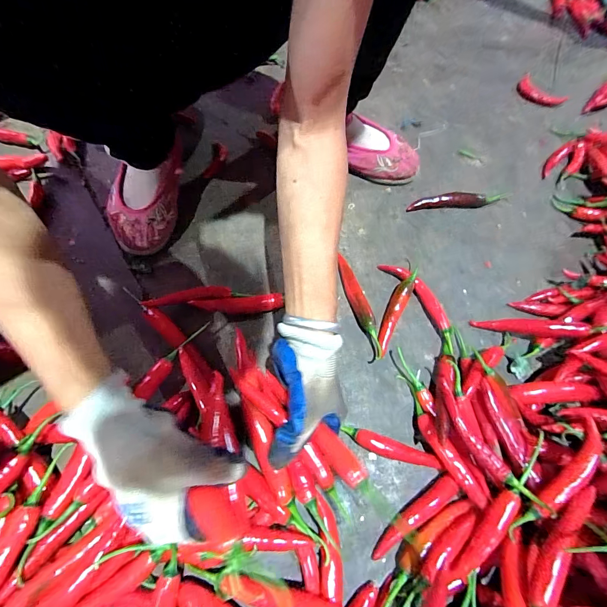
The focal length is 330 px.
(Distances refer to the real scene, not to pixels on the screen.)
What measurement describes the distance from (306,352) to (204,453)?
0.114 metres

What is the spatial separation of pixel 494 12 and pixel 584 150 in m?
0.493

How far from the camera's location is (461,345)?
16.22 inches

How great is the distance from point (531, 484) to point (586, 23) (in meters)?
1.006

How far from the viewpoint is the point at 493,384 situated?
359 mm

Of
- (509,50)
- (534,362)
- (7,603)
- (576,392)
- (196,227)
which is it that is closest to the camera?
(7,603)

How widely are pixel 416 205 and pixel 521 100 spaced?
1.136 feet

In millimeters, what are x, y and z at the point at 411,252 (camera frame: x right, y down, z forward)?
(157, -74, 479)

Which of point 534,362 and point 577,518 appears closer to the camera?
point 577,518

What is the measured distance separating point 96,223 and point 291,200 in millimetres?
333

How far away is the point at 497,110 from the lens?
0.619 metres

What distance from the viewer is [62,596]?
0.275m

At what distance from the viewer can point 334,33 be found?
0.245 metres

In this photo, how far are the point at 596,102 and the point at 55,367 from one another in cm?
92.7

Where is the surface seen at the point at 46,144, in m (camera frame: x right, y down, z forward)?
(-0.412, -0.255, 0.529)

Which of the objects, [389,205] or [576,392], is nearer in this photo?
[576,392]

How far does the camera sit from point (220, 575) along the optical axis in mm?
309

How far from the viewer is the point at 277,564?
0.322m

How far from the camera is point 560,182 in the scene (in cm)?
54.7

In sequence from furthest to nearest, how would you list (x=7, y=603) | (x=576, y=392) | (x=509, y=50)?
(x=509, y=50), (x=576, y=392), (x=7, y=603)

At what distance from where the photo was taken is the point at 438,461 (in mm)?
352

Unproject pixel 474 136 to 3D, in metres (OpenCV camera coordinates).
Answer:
(0.305, -0.297, 0.588)

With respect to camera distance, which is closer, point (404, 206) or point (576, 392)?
point (576, 392)
